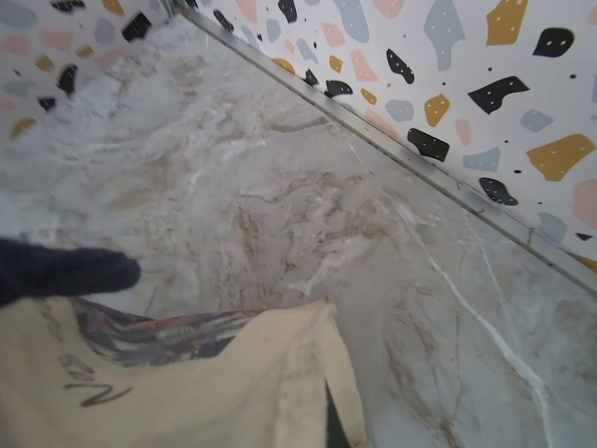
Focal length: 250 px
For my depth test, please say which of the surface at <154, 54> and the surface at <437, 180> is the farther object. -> the surface at <154, 54>
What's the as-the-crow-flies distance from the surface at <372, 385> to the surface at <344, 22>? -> approximately 14.5 inches
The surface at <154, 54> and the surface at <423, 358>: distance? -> approximately 21.8 inches
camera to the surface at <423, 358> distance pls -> approximately 10.0 inches
